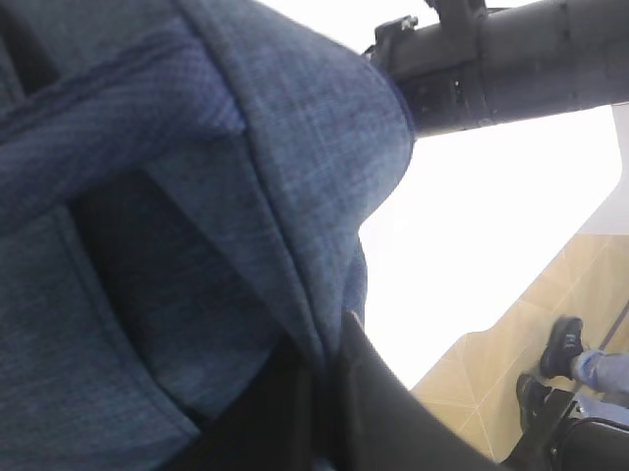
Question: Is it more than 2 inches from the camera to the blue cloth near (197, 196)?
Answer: yes

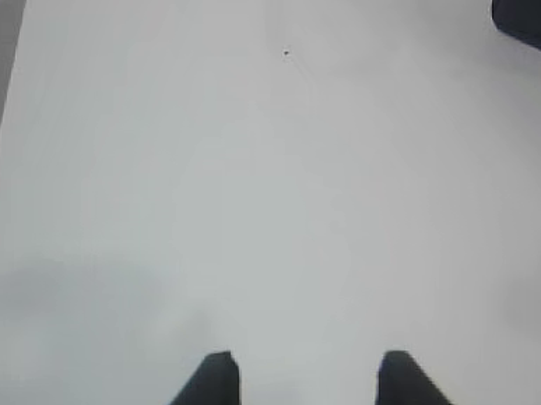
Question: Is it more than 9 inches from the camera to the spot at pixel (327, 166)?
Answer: yes

